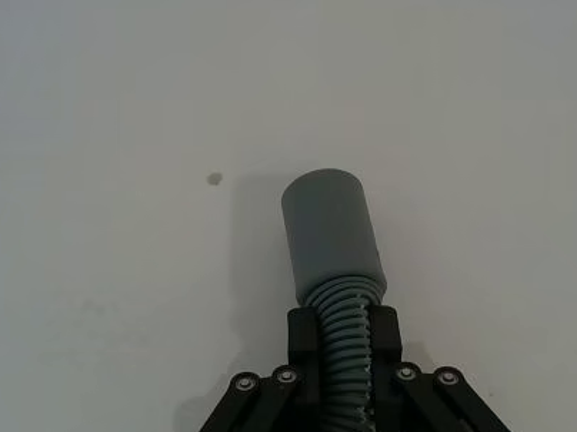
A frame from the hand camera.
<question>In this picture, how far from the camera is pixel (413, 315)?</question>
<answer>roughly 18.6 centimeters</answer>
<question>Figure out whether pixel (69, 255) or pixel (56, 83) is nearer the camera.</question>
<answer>pixel (69, 255)</answer>
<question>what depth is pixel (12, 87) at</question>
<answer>roughly 27.7 centimeters</answer>
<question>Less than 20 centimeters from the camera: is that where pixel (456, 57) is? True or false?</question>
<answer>false</answer>
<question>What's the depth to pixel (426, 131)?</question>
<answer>roughly 23.9 centimeters</answer>
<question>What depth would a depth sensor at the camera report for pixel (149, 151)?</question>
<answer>roughly 24.7 centimeters</answer>
